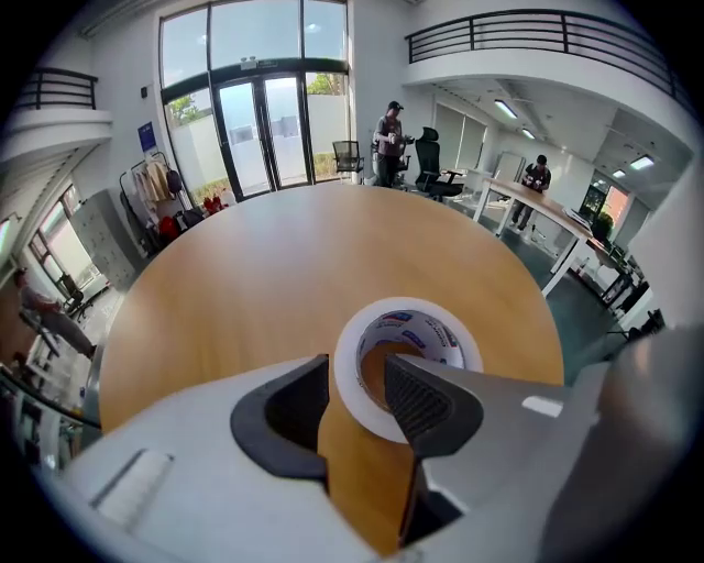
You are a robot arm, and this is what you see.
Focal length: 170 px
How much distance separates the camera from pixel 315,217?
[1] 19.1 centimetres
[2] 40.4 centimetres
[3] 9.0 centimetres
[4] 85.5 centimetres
[2]

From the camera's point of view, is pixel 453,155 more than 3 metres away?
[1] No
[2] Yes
[2]

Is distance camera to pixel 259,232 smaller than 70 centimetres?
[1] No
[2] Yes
[2]

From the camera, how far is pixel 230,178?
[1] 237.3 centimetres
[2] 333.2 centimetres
[1]

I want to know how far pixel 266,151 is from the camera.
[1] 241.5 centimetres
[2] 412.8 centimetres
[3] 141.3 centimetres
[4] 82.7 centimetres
[1]

